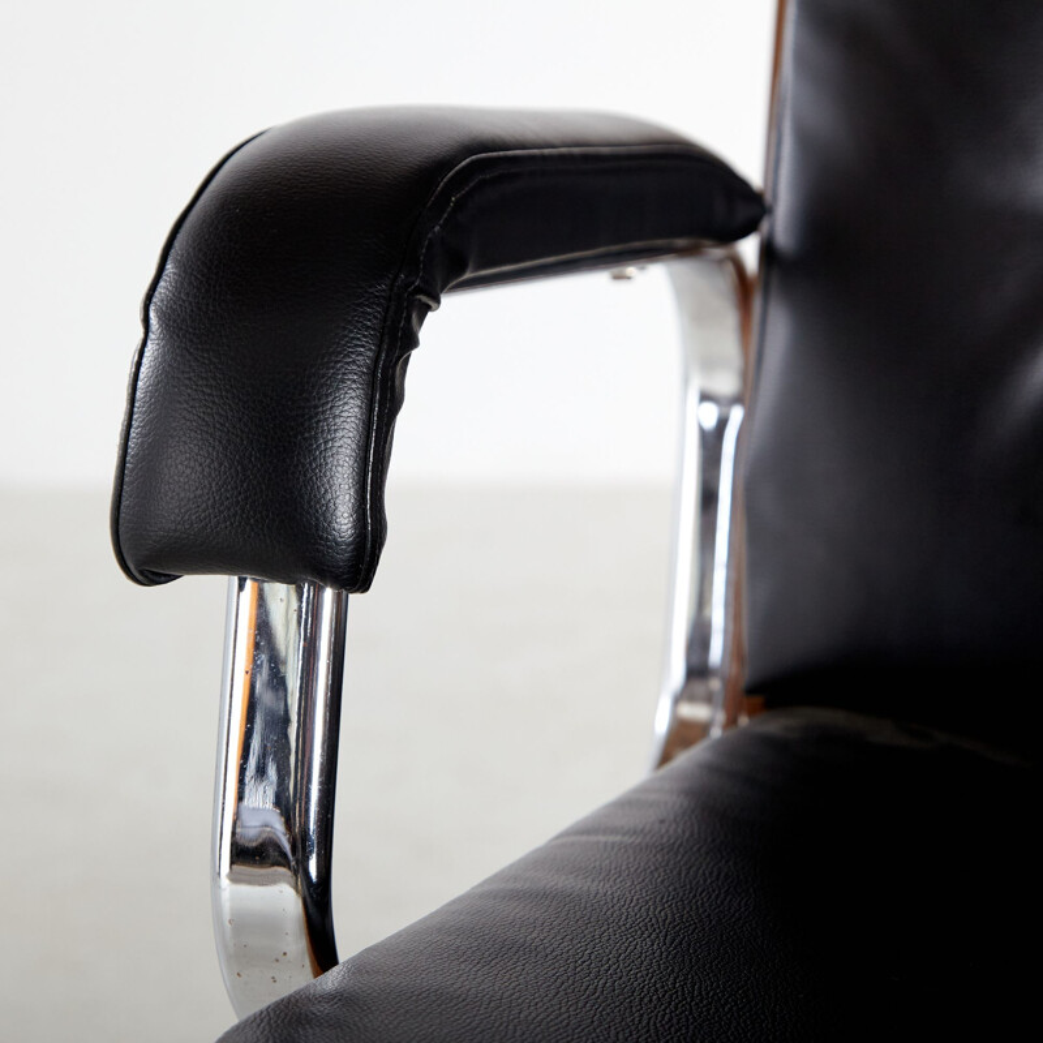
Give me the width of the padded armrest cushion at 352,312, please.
around 3.2 inches

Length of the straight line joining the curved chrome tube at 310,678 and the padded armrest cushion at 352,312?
around 4.5 inches

